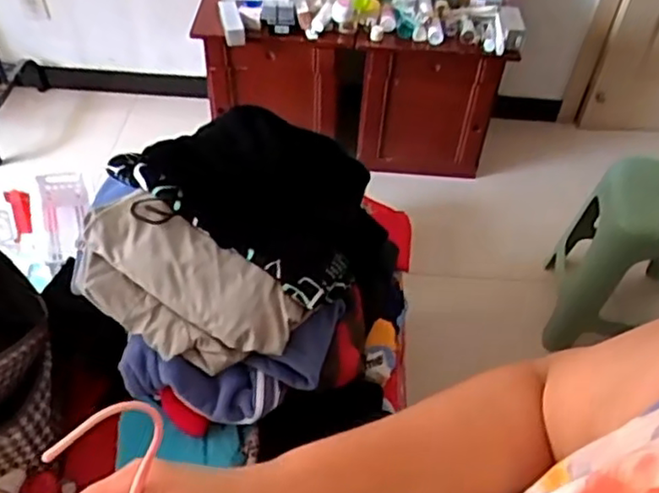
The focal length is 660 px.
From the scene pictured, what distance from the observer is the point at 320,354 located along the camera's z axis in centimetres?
93.8

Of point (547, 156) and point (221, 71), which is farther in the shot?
point (547, 156)

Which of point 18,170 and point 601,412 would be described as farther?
point 18,170

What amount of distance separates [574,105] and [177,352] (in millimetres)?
1583

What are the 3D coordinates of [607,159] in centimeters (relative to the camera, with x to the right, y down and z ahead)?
(89.2, -27.7, 211.9)

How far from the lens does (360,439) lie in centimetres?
42.5

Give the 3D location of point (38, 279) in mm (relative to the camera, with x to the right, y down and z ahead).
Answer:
(-558, 62, 1268)

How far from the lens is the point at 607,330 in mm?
1566

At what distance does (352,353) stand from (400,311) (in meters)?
0.154

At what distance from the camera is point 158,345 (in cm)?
88.7

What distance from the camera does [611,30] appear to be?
6.026ft

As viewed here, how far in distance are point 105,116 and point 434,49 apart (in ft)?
3.854

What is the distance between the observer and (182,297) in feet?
2.893

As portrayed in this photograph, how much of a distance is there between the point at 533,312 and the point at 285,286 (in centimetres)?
112.5

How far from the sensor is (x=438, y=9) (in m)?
1.645

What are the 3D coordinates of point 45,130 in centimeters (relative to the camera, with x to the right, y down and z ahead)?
(-95.0, -38.8, 221.1)

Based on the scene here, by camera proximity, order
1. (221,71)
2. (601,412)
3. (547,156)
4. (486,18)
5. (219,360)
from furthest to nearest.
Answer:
(547,156)
(221,71)
(486,18)
(219,360)
(601,412)

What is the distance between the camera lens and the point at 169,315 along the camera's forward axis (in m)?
0.889

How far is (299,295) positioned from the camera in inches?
35.69

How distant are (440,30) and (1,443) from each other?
1.300m

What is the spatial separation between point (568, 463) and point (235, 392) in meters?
0.597

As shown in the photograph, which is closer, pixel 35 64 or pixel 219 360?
pixel 219 360

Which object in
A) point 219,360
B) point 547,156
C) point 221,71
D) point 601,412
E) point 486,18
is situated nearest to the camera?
point 601,412
